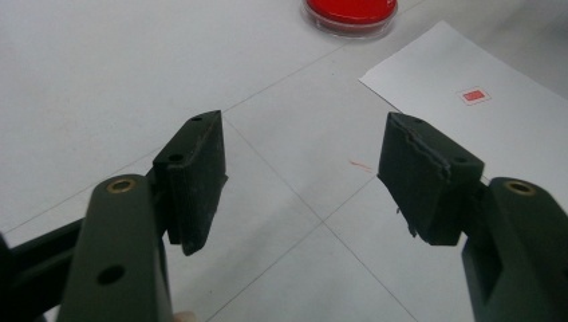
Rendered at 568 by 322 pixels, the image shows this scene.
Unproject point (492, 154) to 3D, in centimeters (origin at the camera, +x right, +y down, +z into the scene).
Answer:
(12.6, -0.4, 17.5)

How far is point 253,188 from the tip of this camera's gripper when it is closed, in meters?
0.057

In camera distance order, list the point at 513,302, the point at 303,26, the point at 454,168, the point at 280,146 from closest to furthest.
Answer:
the point at 513,302
the point at 454,168
the point at 280,146
the point at 303,26

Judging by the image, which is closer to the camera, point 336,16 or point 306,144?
point 306,144

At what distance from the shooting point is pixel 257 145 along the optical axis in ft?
0.565

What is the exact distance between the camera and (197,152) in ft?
0.268

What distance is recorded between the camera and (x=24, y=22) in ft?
0.739

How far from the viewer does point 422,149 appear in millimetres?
85

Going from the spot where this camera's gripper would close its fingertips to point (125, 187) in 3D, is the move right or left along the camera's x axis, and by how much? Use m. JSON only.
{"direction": "left", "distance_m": 0.045}

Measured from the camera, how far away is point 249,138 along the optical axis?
6.86 inches

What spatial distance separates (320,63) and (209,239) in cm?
14.6

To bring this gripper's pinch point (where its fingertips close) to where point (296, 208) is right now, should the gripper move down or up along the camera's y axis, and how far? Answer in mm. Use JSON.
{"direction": "down", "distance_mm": 29}

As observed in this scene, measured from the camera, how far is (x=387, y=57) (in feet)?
0.727

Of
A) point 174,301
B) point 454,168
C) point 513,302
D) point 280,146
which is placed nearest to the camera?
point 513,302

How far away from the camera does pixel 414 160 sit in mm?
88

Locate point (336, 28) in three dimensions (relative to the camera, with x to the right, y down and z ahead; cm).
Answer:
(4.2, -10.5, 23.0)

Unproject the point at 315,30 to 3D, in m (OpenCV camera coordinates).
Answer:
(0.025, -0.106, 0.236)

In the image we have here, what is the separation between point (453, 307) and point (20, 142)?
24.2 centimetres

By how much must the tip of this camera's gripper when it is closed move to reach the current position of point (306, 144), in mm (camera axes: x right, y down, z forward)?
(8, -5, 66)

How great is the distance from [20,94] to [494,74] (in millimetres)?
328

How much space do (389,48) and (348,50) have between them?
0.106 feet

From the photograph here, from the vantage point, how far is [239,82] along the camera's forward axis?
200 mm

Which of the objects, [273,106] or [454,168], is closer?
[454,168]

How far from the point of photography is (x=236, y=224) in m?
0.145

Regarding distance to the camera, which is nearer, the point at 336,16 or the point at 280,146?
the point at 280,146

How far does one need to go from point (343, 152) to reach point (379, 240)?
0.054 meters

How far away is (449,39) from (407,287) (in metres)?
0.203
